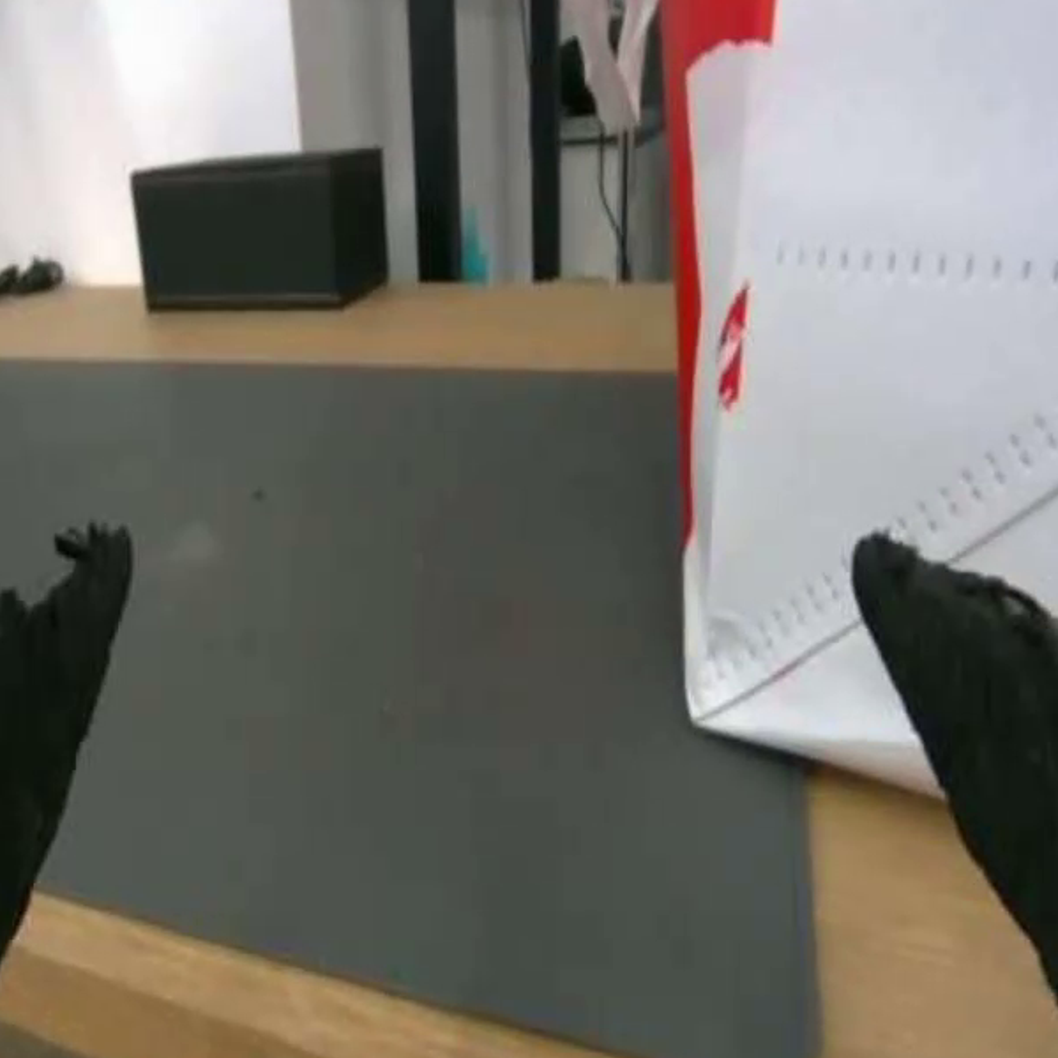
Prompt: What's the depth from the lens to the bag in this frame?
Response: Depth: 174 mm.

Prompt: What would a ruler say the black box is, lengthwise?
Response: Best guess, 228 mm.

